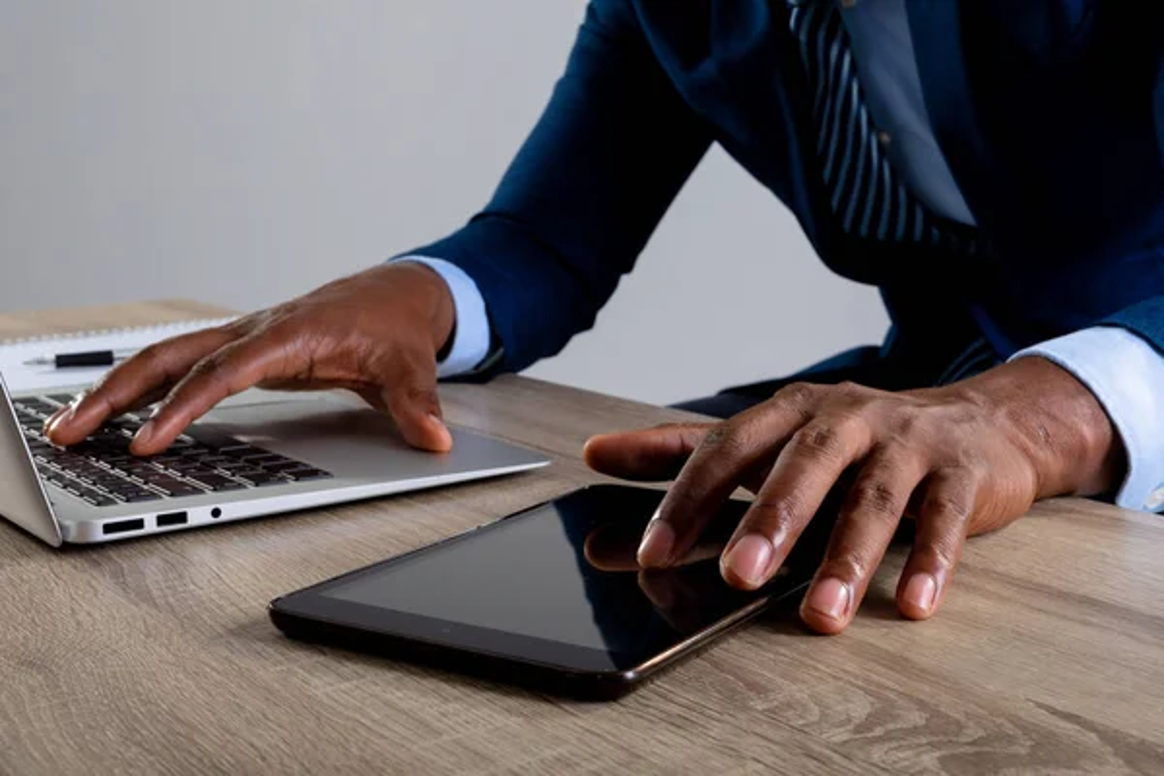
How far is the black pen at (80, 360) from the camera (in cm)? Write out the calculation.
Edges: (24, 363), (135, 353)
Actual size across the view ≈ 8.7 cm
Apparent size = √((135 − 24)² + (363 − 353)²) = 111 px
Focal length ≈ 1410 px
Depth = focal length × actual size / apparent size = 1410 × 8.7 / 111 = 110.5 cm
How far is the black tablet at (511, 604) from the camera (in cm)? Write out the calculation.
Edges: (270, 614), (817, 533)
Actual size across the view ≈ 21.4 cm
Apparent size = √((817 − 270)² + (614 − 533)²) = 553 px
Depth = focal length × actual size / apparent size = 1410 × 21.4 / 553 = 54.6 cm
